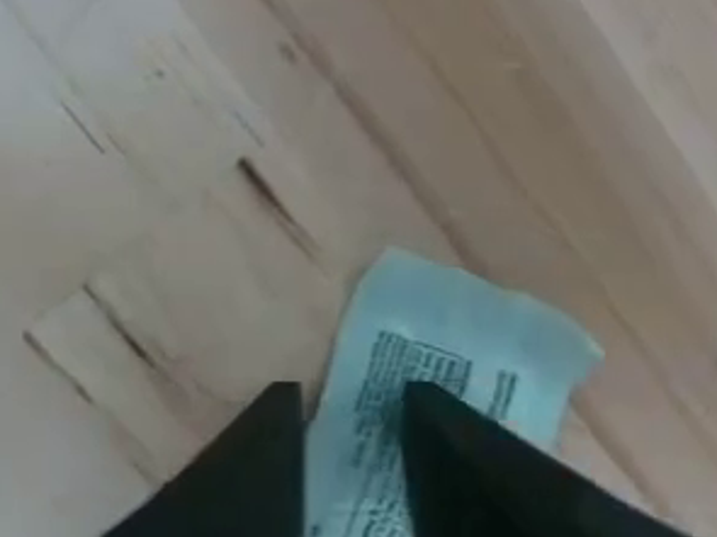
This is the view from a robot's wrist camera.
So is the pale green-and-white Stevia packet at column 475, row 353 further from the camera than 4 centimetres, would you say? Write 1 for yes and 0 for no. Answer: 1
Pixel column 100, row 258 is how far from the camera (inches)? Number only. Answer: 4
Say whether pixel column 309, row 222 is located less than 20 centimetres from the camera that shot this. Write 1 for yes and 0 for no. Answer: 1
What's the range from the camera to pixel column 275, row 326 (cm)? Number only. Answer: 10
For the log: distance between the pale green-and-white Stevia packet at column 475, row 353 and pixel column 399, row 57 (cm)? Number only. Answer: 4
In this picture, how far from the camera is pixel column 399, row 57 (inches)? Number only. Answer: 4
